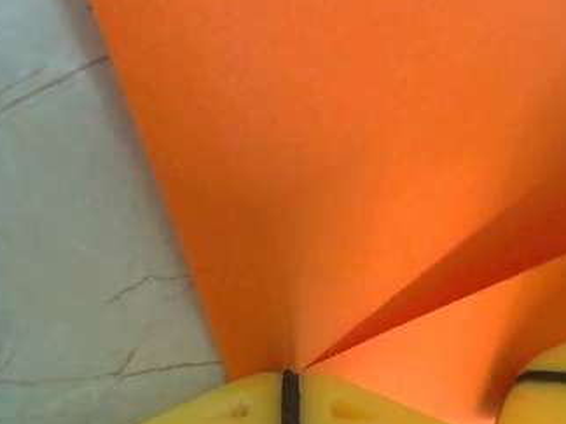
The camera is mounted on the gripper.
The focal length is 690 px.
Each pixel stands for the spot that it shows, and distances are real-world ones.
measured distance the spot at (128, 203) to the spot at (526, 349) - 78 millimeters
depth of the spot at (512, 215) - 108 millimeters
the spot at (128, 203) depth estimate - 71 millimeters
